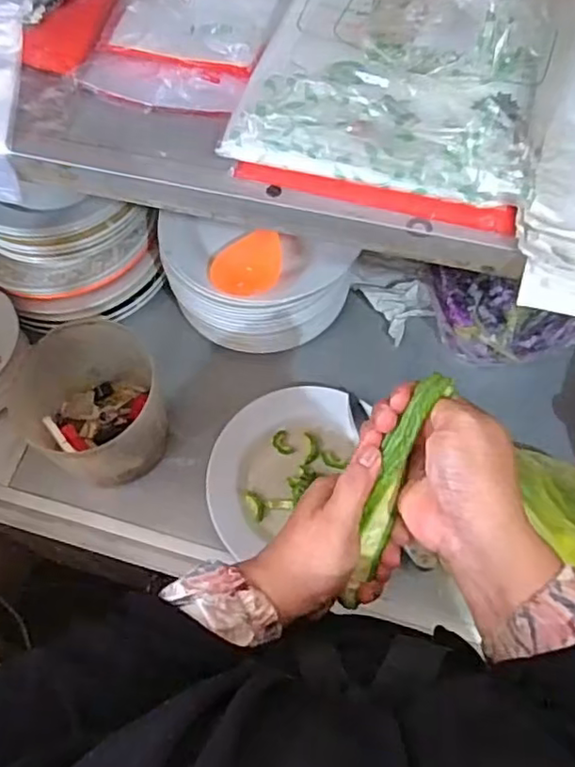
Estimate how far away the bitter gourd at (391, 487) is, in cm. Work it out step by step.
Opposite edges: (440, 374), (341, 603)
Real size ≈ 16.1 cm
Apparent size = √((440 - 341)² + (603 - 374)²) = 249 px
Focal length ≈ 620 px
Depth = focal length · real size / apparent size = 620 · 16.1 / 249 = 40.1 cm
